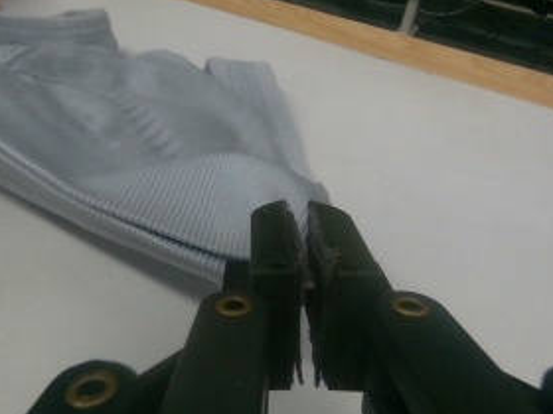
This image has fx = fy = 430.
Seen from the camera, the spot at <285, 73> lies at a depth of 38 centimeters.
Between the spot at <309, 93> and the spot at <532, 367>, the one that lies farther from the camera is the spot at <309, 93>.
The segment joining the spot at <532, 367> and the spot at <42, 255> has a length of 27 centimeters.
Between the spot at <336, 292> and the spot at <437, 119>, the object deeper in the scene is the spot at <437, 119>.
